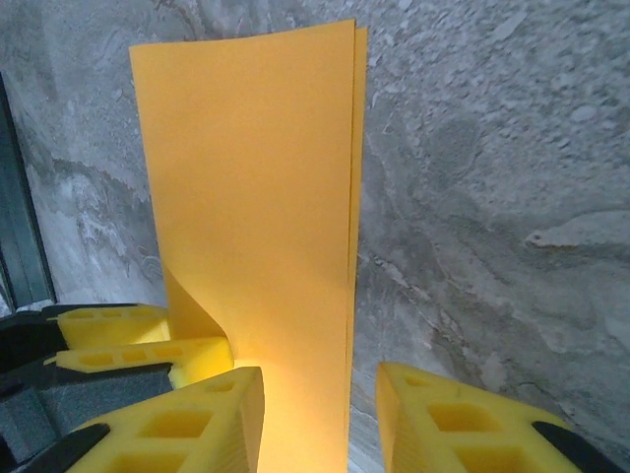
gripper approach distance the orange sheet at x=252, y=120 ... 6 cm
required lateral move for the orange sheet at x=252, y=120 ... left
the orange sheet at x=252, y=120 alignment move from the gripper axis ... left: 2 cm and up: 5 cm
